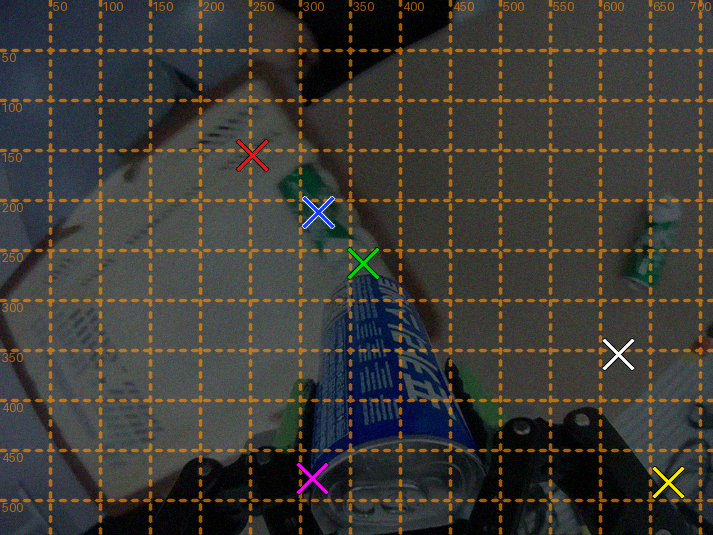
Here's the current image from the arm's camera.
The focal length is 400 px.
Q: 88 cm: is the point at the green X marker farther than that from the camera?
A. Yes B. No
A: B. No
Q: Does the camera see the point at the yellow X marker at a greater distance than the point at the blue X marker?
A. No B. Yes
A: B. Yes
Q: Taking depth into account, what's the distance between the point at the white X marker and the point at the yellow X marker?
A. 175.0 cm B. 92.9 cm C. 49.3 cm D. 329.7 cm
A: C. 49.3 cm
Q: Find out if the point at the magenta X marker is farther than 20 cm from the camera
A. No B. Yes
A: A. No
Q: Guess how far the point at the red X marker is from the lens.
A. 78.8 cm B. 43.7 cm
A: B. 43.7 cm
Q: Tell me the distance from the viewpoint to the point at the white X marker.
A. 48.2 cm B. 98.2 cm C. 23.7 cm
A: A. 48.2 cm
